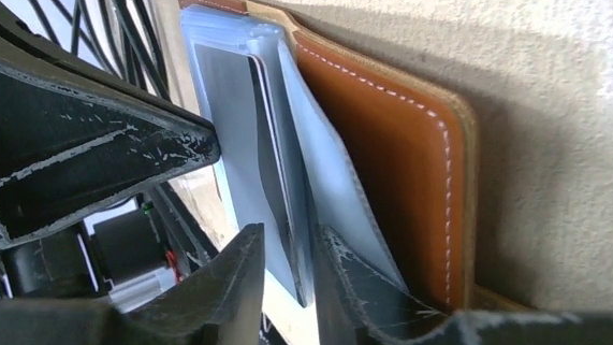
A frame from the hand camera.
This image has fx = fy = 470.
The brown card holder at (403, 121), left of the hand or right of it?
Right, as far as I can tell.
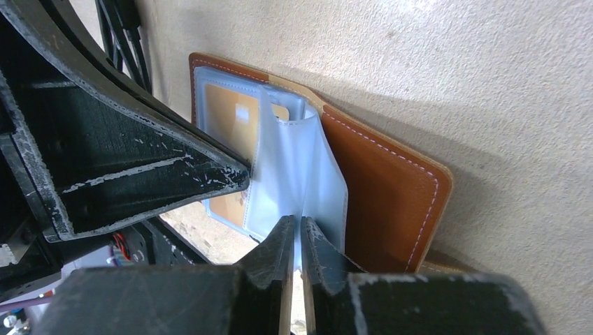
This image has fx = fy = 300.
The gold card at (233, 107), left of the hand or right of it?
Left, as far as I can tell.
